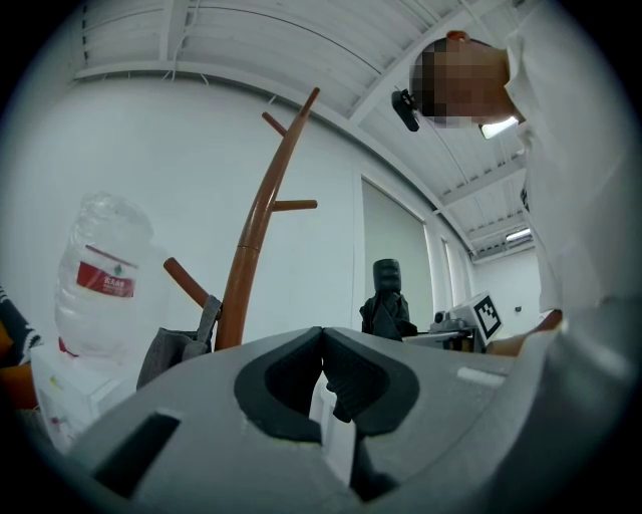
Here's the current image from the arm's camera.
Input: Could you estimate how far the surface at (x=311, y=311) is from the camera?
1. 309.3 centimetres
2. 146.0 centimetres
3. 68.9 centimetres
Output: 3. 68.9 centimetres
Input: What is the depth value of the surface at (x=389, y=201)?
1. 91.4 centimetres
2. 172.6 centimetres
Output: 2. 172.6 centimetres
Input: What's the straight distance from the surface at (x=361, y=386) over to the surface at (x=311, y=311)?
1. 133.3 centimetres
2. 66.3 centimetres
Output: 2. 66.3 centimetres
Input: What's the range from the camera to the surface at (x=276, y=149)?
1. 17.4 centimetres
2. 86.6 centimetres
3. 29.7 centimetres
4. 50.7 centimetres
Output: 2. 86.6 centimetres
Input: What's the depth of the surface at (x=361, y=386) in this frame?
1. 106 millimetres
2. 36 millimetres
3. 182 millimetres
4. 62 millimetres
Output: 4. 62 millimetres
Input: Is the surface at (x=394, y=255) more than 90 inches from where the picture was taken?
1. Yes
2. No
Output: 2. No
